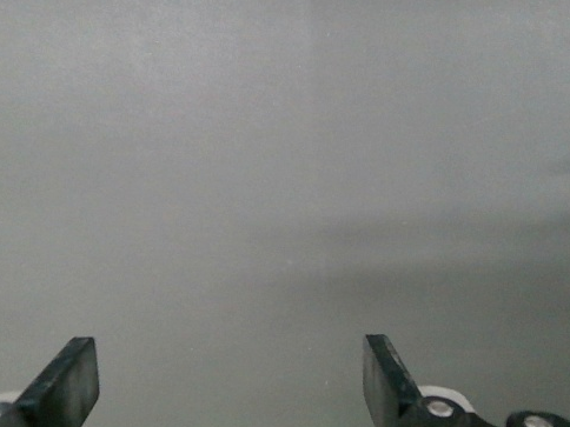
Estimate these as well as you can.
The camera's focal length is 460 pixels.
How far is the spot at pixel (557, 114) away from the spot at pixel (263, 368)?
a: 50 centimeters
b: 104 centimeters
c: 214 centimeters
a: 50 centimeters
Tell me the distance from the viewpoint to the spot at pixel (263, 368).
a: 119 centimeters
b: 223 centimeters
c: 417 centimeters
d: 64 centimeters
d: 64 centimeters
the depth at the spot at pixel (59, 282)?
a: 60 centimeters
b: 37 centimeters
a: 60 centimeters
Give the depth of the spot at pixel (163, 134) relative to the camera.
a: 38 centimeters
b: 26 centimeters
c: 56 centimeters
c: 56 centimeters
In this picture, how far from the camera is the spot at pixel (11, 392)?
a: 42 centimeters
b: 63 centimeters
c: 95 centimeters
b: 63 centimeters
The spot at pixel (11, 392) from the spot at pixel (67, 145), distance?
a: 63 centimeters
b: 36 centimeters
b: 36 centimeters
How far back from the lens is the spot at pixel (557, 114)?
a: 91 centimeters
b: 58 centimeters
b: 58 centimeters
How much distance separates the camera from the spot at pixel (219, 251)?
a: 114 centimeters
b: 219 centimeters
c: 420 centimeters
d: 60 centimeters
d: 60 centimeters
